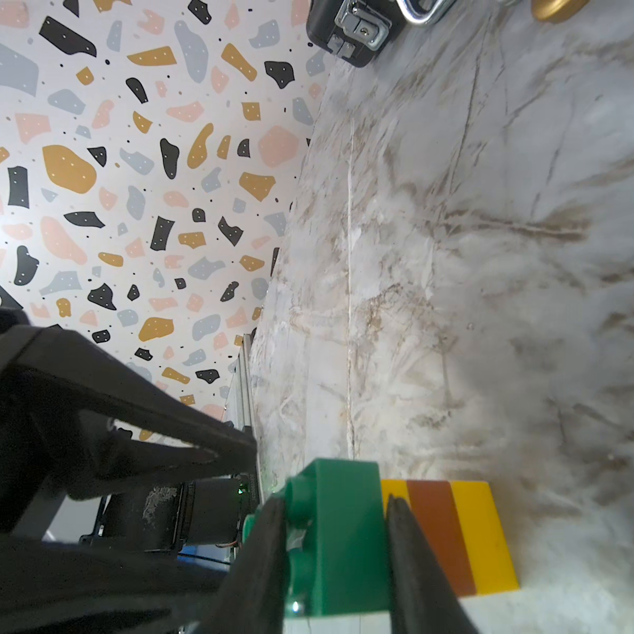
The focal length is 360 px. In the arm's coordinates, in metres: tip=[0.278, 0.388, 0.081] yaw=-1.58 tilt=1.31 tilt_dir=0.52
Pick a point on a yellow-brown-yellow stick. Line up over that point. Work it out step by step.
Yellow-brown-yellow stick: at (448, 532)
Where the gripper would land: (340, 517)
Gap right in the image ≈ -0.007 m (measured parallel to the ground, though from here the point appears right of the landing spot)
Gap up in the image ≈ -0.003 m
Image right, in the arm's axes = (cos(yaw), sin(yaw)) = (cos(-1.58), sin(-1.58)) = (-0.009, -1.000)
Image up, in the arm's axes = (-sin(yaw), cos(yaw)) = (1.000, -0.009)
Move = gap right × image right + gap up × image up = -0.007 × (-0.009, -1.000) + (-0.003) × (1.000, -0.009) = (-0.003, 0.007) m
New position = tip + move = (0.278, 0.388) + (-0.003, 0.007) = (0.275, 0.395) m
Distance to move = √((-0.003)² + 0.007²) = 0.008 m
Lined up before the move (within 0.02 m)? 0.008 < 0.02, so yes
